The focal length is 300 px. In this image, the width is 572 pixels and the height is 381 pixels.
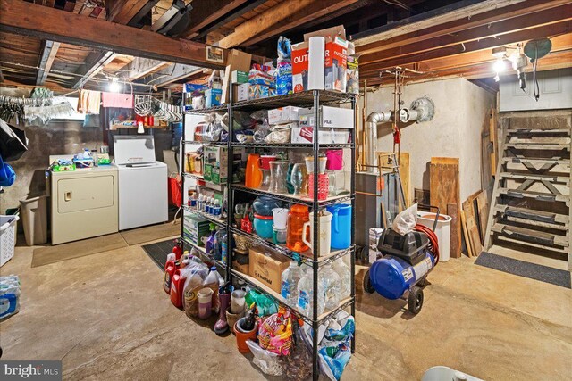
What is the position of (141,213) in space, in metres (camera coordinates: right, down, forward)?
(-2.36, 0.38, 4.94)

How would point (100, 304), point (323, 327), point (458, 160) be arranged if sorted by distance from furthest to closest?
point (458, 160) → point (100, 304) → point (323, 327)

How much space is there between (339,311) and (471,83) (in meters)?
3.74

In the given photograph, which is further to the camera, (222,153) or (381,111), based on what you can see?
(381,111)

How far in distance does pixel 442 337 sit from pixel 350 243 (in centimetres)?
111

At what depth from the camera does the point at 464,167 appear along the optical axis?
3.95m

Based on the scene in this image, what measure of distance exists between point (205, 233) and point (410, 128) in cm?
316

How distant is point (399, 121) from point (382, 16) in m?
1.95

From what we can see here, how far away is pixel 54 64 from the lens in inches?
145

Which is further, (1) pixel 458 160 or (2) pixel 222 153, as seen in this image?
(1) pixel 458 160

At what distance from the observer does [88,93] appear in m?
4.35

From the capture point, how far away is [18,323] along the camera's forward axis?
245 cm

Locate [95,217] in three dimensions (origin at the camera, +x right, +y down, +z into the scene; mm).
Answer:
(-2818, 396, 4461)

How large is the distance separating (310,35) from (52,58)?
8.99 feet

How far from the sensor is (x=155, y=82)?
4.60 m

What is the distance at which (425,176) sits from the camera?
14.0ft

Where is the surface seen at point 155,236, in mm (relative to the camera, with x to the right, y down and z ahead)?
(-1984, 704, 4578)

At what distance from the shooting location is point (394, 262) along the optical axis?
257cm

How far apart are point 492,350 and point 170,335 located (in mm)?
2366

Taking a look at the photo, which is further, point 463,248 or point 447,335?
point 463,248

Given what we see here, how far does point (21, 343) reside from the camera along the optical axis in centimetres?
222

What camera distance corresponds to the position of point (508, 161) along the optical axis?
442cm

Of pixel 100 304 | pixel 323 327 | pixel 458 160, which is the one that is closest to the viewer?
pixel 323 327
